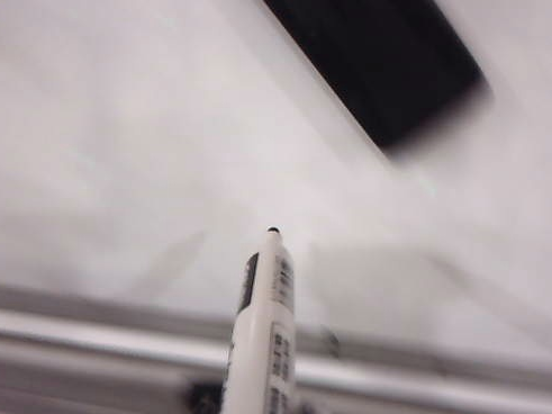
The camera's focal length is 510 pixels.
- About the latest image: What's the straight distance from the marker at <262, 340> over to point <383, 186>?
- 15.4 cm
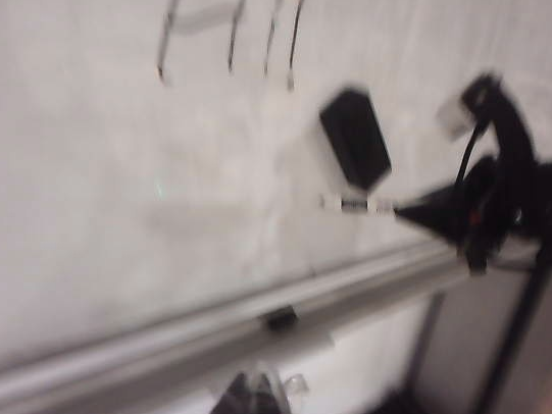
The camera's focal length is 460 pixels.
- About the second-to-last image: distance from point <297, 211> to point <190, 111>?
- 7.3 cm
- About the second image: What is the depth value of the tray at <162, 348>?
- 45.4 cm
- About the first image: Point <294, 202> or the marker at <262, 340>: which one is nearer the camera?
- the marker at <262, 340>
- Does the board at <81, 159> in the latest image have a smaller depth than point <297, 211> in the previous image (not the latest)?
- no
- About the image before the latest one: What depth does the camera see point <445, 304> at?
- 26.7 cm
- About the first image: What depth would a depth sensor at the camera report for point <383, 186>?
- 24.7 cm
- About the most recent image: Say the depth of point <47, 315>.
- 37.0 cm
